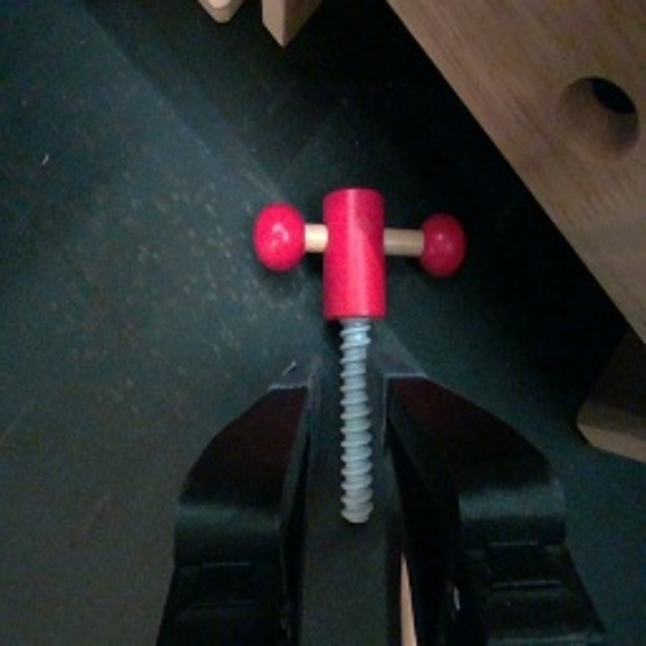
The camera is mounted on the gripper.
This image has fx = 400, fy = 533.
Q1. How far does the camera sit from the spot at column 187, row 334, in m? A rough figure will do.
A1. 0.11 meters

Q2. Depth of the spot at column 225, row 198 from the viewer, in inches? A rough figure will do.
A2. 4 inches

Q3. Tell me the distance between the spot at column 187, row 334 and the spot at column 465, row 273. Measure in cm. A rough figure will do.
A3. 8 centimeters

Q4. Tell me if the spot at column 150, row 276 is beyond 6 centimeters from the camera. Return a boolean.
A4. true

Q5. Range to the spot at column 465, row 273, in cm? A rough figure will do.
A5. 12 centimeters

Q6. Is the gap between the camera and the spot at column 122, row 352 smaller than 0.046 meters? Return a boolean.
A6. false

